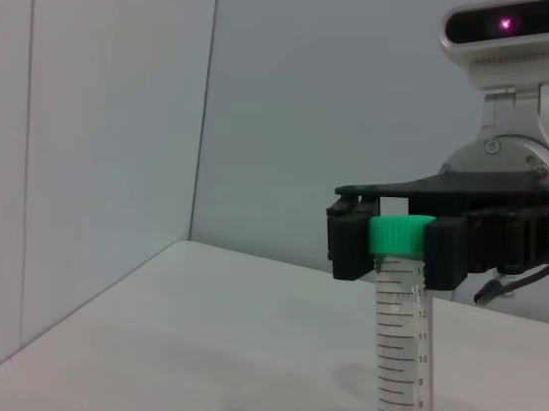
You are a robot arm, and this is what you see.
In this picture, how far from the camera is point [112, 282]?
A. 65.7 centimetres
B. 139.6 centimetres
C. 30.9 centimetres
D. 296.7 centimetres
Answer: A.
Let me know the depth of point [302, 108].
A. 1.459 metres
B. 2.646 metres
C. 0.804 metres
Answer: C.
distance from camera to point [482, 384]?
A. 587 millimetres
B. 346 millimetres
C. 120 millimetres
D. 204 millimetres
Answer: A.
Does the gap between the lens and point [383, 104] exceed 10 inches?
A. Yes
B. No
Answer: A.
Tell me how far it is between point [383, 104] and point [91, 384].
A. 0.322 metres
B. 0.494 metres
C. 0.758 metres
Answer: B.
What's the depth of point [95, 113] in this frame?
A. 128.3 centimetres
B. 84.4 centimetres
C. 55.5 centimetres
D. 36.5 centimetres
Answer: C.
